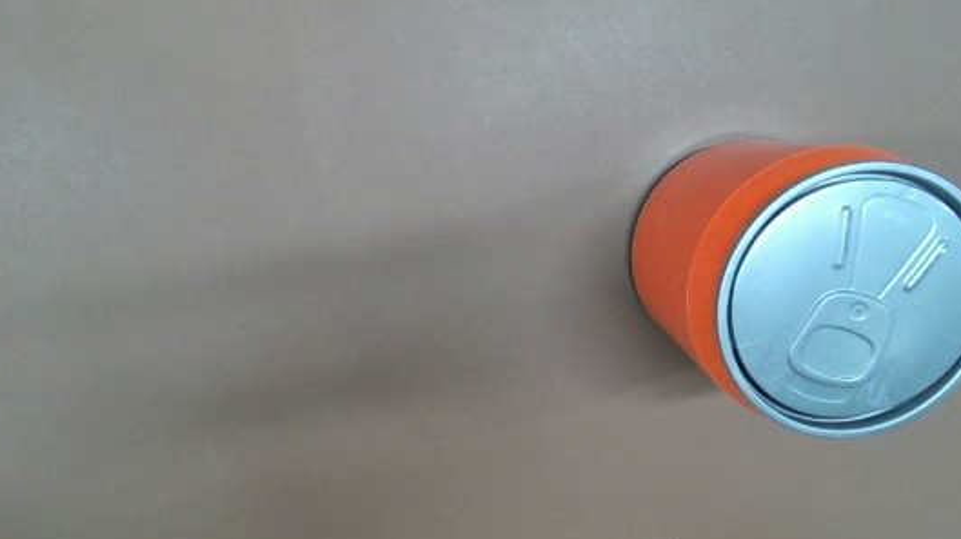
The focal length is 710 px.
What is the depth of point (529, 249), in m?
0.608
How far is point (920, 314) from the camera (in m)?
0.443
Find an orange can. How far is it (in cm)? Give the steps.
Location: (827, 276)
Opposite edges: (748, 406), (876, 149)
Size in pixels = sqrt((876 - 748)^2 + (406 - 149)^2) = 287 px
Physical size: about 17.6 cm
Distance = focal length * physical size / size in pixels = 710 * 17.6 / 287 = 43.5 cm
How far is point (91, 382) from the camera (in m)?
0.639
